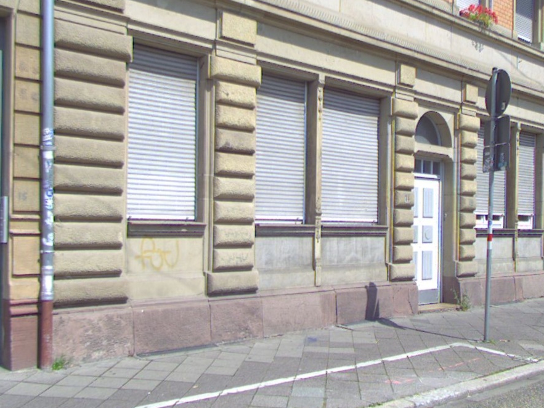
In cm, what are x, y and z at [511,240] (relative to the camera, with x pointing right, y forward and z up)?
(474, 1199, -69)

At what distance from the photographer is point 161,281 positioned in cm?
699

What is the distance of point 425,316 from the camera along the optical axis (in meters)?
9.52

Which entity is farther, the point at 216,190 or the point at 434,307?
the point at 434,307

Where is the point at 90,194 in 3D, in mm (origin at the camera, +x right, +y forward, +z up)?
(-1883, 6407, 96)

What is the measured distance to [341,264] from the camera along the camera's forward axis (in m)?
8.95

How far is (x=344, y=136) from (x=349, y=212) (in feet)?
3.64

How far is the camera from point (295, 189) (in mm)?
8625

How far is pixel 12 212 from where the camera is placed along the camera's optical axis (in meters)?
5.99

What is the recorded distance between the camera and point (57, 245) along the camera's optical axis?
6.23 m

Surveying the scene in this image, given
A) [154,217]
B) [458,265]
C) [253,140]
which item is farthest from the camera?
[458,265]

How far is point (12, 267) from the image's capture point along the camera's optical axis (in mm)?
5964

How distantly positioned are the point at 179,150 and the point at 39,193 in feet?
6.16

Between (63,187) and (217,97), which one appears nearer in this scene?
(63,187)

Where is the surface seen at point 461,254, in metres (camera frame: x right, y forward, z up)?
(3.37, 10.78, -0.87)

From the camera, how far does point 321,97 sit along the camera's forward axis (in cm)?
865

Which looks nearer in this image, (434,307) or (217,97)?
(217,97)

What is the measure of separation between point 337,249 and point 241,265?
1823 mm

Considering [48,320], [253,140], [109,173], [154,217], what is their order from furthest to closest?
1. [253,140]
2. [154,217]
3. [109,173]
4. [48,320]

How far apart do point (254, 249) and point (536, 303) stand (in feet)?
20.7

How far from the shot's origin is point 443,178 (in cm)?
1097

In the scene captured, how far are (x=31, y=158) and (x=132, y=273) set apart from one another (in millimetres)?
1604

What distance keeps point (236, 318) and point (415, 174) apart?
4631 mm
